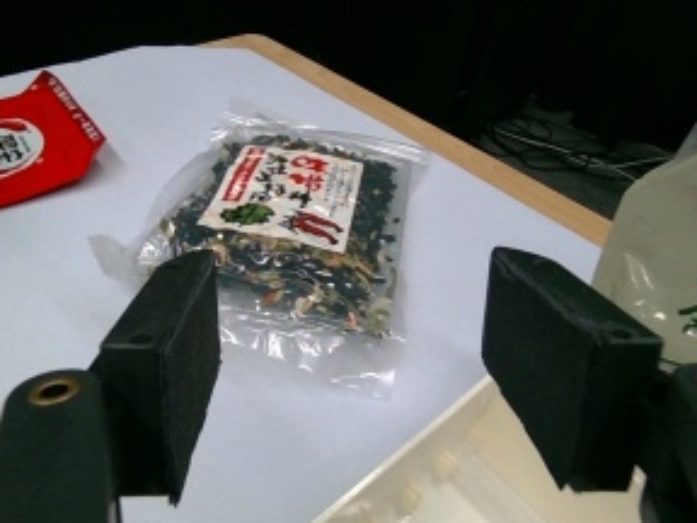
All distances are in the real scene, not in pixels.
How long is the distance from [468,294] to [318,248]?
0.11 m

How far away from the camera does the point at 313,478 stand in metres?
0.26

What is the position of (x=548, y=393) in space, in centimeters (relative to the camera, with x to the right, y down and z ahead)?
(3.0, 2.0, 8.2)

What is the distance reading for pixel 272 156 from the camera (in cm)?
42.1

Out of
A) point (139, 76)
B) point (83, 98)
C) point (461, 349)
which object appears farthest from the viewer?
point (139, 76)

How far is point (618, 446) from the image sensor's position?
75 mm

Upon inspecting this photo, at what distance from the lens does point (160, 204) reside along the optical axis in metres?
0.36

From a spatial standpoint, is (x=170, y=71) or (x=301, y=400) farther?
(x=170, y=71)

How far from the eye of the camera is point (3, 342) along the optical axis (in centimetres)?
28.4

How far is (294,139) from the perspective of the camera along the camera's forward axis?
452 mm

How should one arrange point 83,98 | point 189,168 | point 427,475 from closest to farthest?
point 427,475 < point 189,168 < point 83,98

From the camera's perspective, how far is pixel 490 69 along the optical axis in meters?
1.65

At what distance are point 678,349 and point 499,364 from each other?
205 millimetres

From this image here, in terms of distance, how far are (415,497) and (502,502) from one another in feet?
0.15

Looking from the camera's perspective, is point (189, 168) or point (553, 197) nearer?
point (189, 168)

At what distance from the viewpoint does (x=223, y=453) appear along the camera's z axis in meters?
0.26

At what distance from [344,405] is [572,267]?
0.711 ft

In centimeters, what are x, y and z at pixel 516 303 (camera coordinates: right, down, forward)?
(2.8, 0.7, 9.1)

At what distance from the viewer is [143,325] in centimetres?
7.1

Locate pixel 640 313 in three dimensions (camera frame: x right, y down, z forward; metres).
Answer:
(0.140, 0.025, 0.265)

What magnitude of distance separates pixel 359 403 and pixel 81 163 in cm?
28.3

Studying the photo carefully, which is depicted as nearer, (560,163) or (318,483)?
(318,483)

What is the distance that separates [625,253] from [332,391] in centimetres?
16.5
